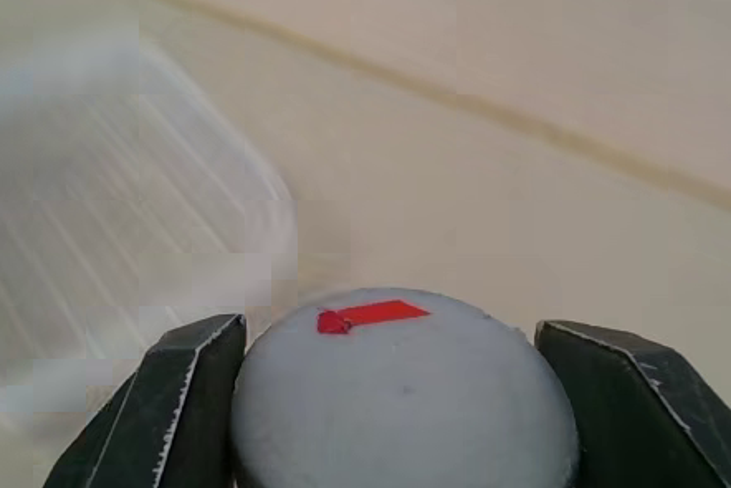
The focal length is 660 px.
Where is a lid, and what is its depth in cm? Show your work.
Position in the image: (404, 437)
Endpoints: (234, 444), (578, 444)
Apparent size = 578 - 234 = 344 px
Real size ≈ 4.2 cm
Distance from the camera = focal length × real size / apparent size = 660 × 4.2 / 344 = 8.1 cm
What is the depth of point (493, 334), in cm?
9.5
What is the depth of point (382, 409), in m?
0.08
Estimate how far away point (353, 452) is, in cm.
7.6
